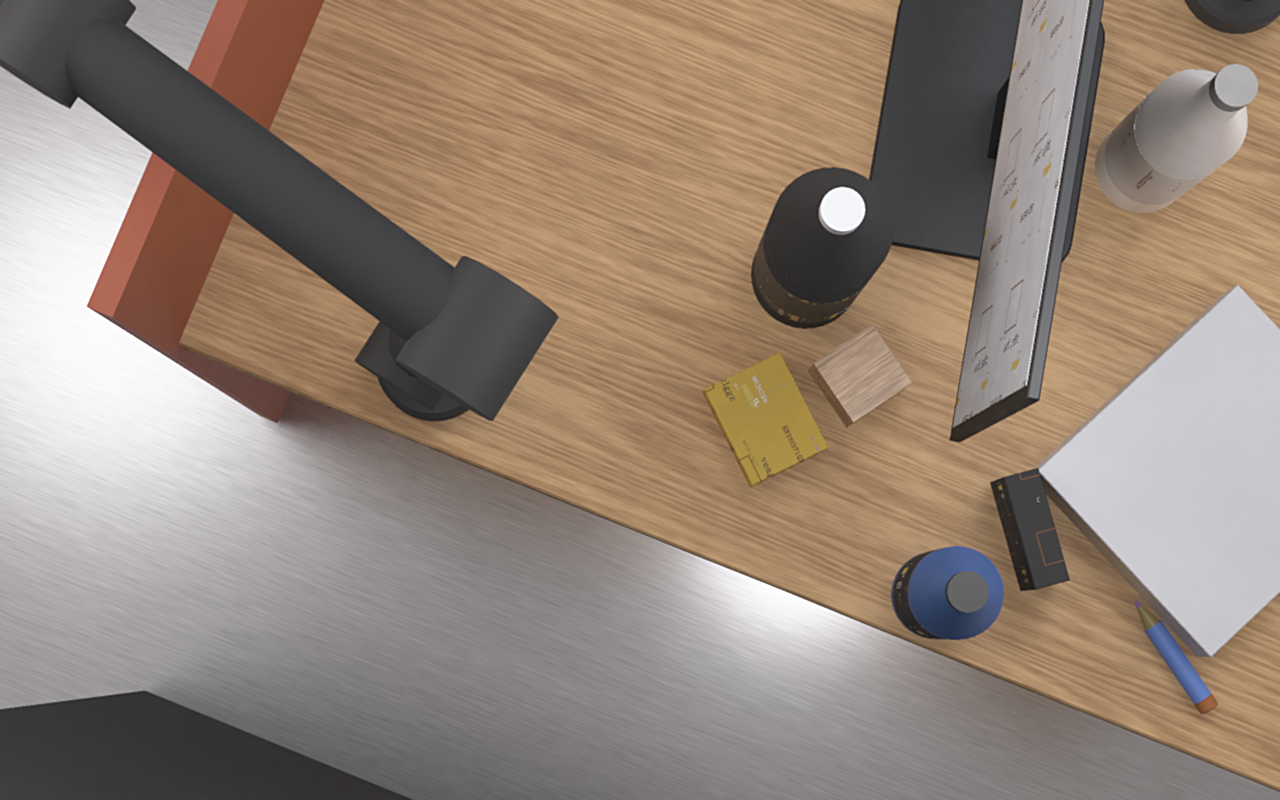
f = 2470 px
Query: need distance the box near 1029,530 to the bottle near 821,247
In m, please.
Result: Around 0.3 m
Query: Assess if the bottle near 821,247 is at a larger distance from the camera than the monitor near 956,165. Write 1 for yes and 0 for no.
Result: 0
Query: Guess how far the box near 1029,530 is from the lens. In m, please.
Result: Around 1.9 m
Query: Say the depth of the block near 859,376. In m, please.
Result: Around 1.9 m
Query: The block near 859,376 from the spot at pixel 928,590, distance? In m, please.
Result: Around 0.2 m
